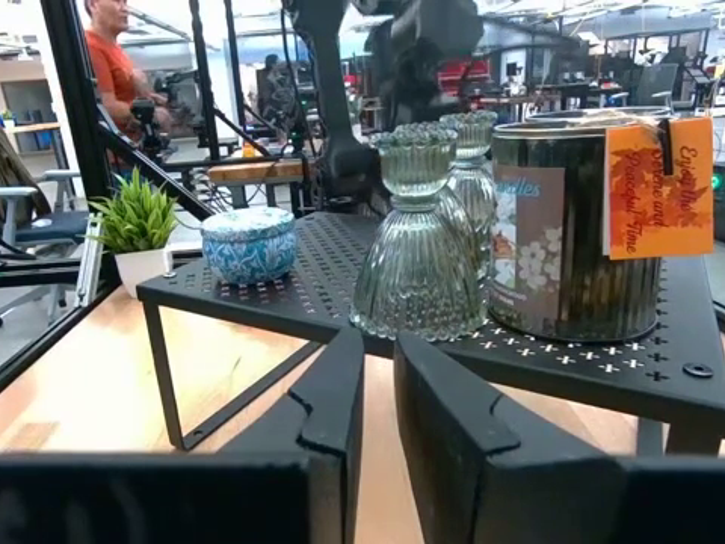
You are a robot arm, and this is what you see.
true width of the orange tag seen at 650,191 ... 1.5 in
